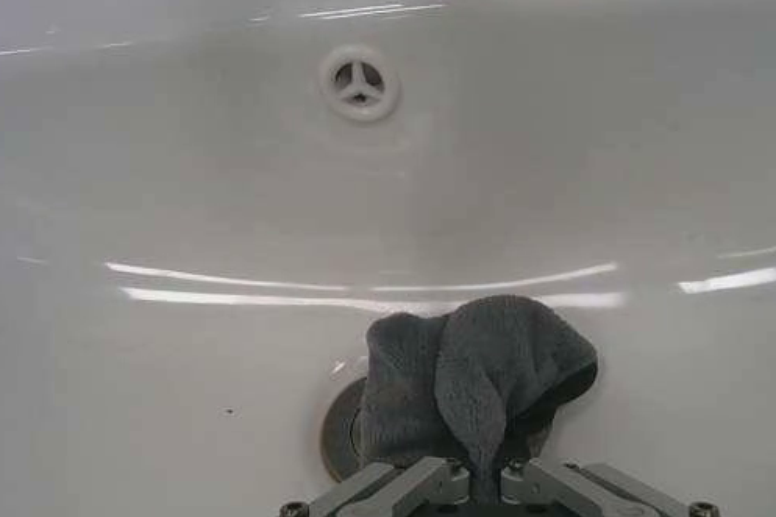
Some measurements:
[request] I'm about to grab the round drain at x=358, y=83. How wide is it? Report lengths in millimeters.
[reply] 28 mm
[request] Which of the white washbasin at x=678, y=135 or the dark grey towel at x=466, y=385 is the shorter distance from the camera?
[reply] The dark grey towel
